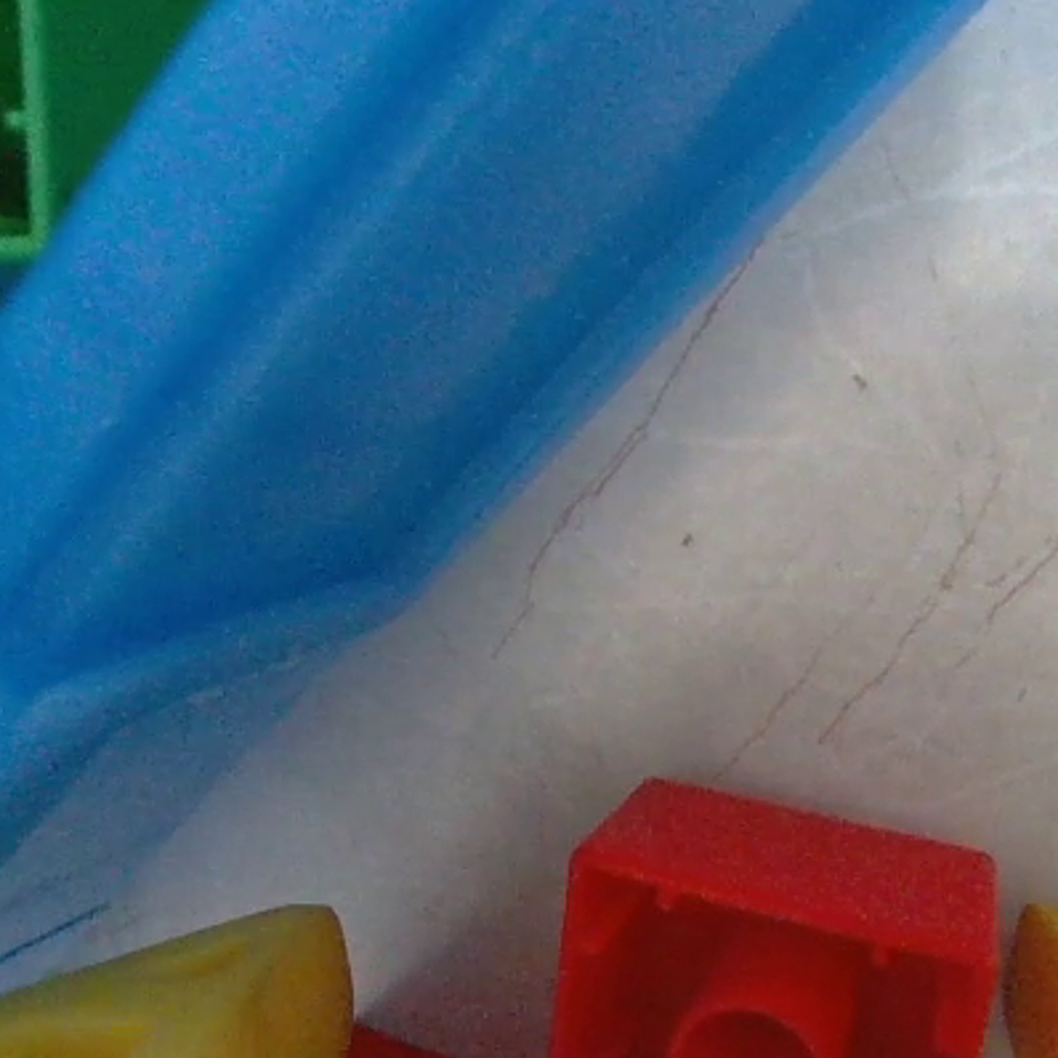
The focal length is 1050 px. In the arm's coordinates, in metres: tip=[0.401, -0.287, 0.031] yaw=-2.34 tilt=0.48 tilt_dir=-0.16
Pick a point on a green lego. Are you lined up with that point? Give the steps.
Green lego: at (75, 86)
Where the gripper would land: (680, 961)
Error right in the image ≈ -0.025 m
Error up in the image ≈ 0.065 m
Image right, in the arm's axes = (cos(yaw), sin(yaw)) = (cos(-2.34), sin(-2.34)) = (-0.696, -0.718)
Image up, in the arm's axes = (-sin(yaw), cos(yaw)) = (0.718, -0.696)
Move = error right × image right + error up × image up = -0.025 × (-0.696, -0.718) + 0.065 × (0.718, -0.696) = (0.064, -0.027) m
New position = tip + move = (0.401, -0.287) + (0.064, -0.027) = (0.465, -0.314) m
Length of the move = √(0.064² + (-0.027)²) = 0.069 m
Lined up (within 0.02 m)? 0.069 ≥ 0.02, so no
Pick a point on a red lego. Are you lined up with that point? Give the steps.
Red lego: at (780, 990)
Where the gripper would land: (680, 961)
Error right in the image ≈ 0.011 m
Error up in the image ≈ 0.003 m
Image right, in the arm's axes = (cos(yaw), sin(yaw)) = (cos(-2.34), sin(-2.34)) = (-0.696, -0.718)
Image up, in the arm's axes = (-sin(yaw), cos(yaw)) = (0.718, -0.696)
Move = error right × image right + error up × image up = 0.011 × (-0.696, -0.718) + 0.003 × (0.718, -0.696) = (-0.006, -0.010) m
New position = tip + move = (0.401, -0.287) + (-0.006, -0.010) = (0.395, -0.297) m
Length of the move = √((-0.006)² + (-0.010)²) = 0.012 m
Lined up (within 0.02 m)? 0.012 < 0.02, so yes
